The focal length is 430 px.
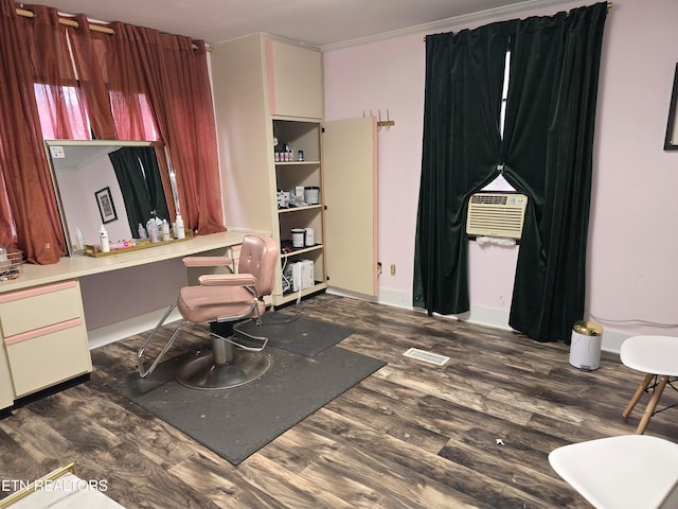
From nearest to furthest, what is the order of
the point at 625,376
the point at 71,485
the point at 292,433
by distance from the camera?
the point at 71,485, the point at 292,433, the point at 625,376

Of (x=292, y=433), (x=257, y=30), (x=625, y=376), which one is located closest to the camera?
(x=292, y=433)

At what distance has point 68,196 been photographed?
2.97 meters

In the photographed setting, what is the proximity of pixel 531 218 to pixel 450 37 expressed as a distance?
4.89 ft

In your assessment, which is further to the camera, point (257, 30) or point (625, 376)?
point (257, 30)

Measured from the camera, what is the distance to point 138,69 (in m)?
3.24

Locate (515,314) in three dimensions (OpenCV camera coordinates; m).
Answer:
(1.35, 0.46, 3.28)

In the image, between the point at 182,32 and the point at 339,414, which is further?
the point at 182,32

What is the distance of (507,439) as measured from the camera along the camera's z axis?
6.86 feet

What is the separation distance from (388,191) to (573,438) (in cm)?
242

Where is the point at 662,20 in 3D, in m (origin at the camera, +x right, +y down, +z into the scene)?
(1.94, -1.40, 2.57)

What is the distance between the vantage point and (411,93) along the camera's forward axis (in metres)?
3.58

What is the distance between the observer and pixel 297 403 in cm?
241

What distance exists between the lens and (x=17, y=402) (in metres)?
2.45

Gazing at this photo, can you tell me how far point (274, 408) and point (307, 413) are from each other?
0.19m

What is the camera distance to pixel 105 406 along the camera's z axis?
245cm

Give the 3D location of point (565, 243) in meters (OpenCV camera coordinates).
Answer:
(1.58, -0.08, 3.00)

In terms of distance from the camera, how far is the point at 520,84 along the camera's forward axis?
301 cm

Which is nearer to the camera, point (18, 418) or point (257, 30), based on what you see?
point (18, 418)

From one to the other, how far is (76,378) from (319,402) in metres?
1.56

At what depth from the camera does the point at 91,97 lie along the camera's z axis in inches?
118

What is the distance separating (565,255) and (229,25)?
2989mm

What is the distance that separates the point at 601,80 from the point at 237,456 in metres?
3.11
